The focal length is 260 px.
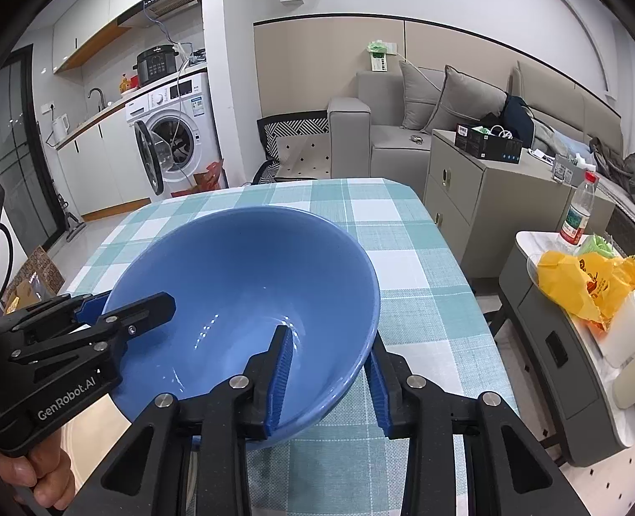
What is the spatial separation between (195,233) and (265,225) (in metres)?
0.06

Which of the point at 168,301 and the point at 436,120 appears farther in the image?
the point at 436,120

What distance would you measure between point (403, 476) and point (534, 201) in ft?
2.44

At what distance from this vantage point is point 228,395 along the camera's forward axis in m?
0.07

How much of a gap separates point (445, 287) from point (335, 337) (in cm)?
18.9

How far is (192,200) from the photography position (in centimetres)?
53.1

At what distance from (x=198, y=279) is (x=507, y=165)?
0.74m

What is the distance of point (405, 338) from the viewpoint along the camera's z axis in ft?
0.76

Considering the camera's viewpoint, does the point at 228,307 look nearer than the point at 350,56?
Yes

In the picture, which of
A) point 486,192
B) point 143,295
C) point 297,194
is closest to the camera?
point 143,295

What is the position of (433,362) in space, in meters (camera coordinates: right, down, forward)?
(0.107, 0.096, 0.205)

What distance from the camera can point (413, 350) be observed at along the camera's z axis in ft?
0.72

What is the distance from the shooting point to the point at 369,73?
133.7 centimetres

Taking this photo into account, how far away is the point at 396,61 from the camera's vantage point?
4.264 feet

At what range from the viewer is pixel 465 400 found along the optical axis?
0.07 meters

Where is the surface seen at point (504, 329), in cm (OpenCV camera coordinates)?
(63.5, 23.5, 67.3)

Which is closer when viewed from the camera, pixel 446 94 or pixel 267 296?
pixel 267 296

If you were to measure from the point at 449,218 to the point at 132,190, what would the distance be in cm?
208.8

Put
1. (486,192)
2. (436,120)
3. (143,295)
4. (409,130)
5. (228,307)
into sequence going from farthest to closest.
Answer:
(409,130) → (436,120) → (486,192) → (228,307) → (143,295)

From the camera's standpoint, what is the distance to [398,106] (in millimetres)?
1423

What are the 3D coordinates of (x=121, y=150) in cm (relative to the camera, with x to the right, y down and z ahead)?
(-142.8, -80.6, 133.5)

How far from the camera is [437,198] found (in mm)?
850

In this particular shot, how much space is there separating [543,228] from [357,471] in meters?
0.84
